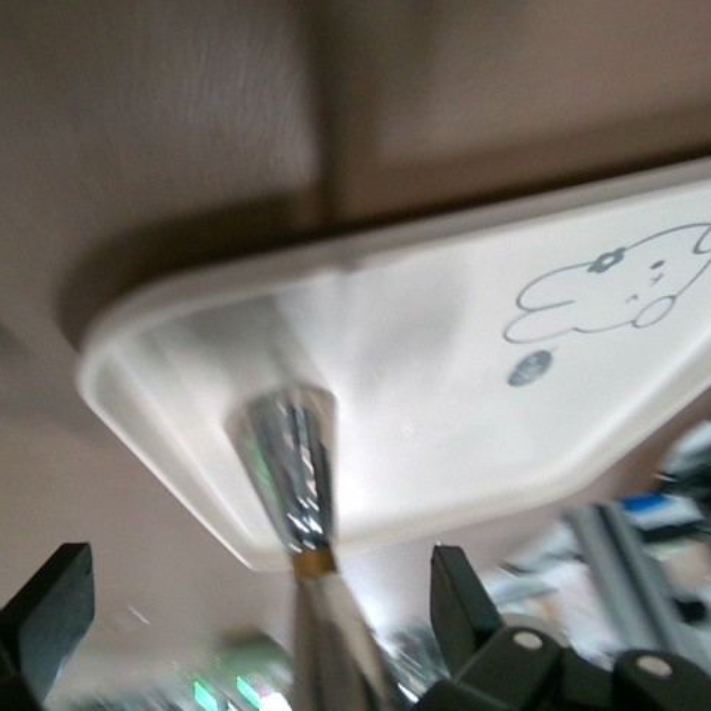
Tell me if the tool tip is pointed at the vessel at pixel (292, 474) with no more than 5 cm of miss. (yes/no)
yes
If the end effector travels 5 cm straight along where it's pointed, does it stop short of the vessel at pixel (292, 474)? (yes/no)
no
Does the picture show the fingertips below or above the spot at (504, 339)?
below
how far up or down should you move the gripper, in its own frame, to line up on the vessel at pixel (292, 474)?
up: 2.5 cm
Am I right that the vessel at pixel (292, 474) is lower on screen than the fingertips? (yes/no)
no
